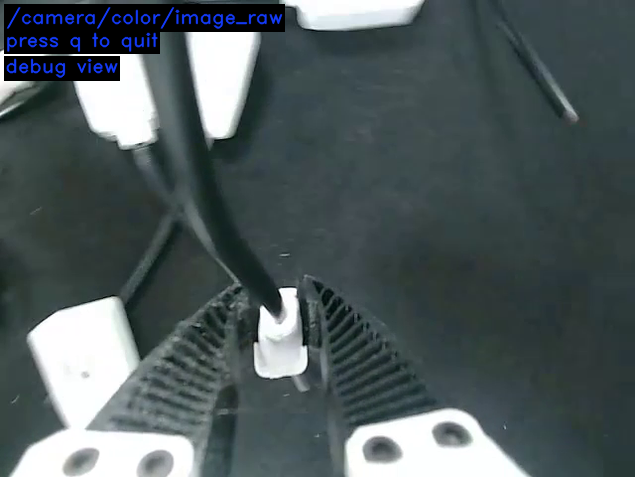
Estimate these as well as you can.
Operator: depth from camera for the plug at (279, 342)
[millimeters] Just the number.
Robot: 122
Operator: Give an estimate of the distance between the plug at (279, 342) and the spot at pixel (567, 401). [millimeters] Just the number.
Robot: 160
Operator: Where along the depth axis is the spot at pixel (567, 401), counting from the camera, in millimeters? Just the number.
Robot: 208
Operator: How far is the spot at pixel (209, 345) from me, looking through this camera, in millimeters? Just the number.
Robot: 101
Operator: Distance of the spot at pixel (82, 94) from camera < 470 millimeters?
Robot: yes
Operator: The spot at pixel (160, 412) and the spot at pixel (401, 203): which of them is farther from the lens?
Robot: spot at pixel (401, 203)
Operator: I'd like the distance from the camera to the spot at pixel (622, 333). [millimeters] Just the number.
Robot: 210
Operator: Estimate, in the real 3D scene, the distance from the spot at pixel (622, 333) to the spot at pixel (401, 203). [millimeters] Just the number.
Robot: 119
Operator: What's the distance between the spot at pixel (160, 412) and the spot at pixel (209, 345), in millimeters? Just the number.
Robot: 20
